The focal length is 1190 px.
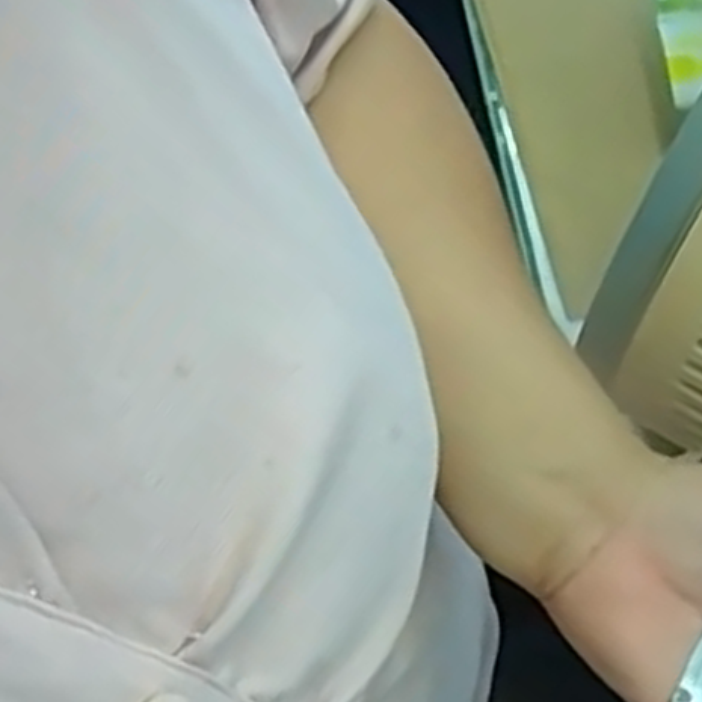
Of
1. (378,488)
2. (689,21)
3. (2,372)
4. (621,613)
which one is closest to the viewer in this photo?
(2,372)

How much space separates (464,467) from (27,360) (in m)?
0.169

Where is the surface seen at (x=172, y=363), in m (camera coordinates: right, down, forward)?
(-0.035, 0.003, 0.241)

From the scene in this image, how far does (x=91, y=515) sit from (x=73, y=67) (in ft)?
0.274

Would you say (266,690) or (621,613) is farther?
(621,613)

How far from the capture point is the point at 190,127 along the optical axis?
250mm

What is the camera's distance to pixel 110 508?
0.233 meters

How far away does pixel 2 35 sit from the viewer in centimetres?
22.5

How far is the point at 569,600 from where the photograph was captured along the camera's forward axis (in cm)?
34.7

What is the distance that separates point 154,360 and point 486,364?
0.149m

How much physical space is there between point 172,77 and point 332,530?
0.101 m

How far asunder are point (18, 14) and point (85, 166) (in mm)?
28

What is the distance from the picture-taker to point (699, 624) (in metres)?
0.353

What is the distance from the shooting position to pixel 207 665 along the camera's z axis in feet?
0.812

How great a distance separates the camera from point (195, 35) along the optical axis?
0.847 ft

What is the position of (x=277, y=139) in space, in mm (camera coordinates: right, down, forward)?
(-16, -47, 275)

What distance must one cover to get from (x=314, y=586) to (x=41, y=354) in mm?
80

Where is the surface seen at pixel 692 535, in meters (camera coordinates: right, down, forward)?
(0.102, 0.055, 0.344)

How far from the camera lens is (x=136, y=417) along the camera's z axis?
0.774ft

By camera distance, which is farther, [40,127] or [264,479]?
[264,479]

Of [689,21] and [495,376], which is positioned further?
[689,21]

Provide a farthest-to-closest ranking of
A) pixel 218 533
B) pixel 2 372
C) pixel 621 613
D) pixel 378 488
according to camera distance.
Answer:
pixel 621 613 > pixel 378 488 > pixel 218 533 > pixel 2 372

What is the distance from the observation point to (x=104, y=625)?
23.4 cm
